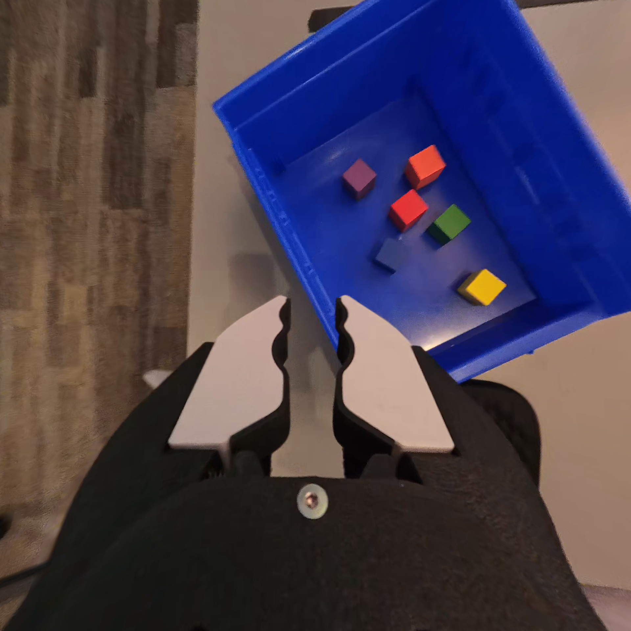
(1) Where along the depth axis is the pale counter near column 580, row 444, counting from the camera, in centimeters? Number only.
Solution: 26.3
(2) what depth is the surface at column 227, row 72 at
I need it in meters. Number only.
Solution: 0.310
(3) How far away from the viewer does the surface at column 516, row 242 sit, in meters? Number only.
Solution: 0.259
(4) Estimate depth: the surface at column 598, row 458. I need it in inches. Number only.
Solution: 10.3
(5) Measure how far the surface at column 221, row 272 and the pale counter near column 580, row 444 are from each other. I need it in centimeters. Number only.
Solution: 41.7
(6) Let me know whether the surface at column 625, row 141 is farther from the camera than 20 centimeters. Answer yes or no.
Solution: Yes.
